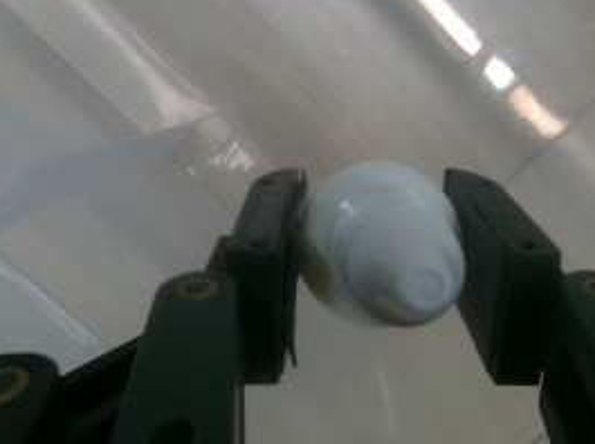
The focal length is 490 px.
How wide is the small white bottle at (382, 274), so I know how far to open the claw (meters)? 0.026 meters
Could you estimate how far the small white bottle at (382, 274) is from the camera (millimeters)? 74 millimeters
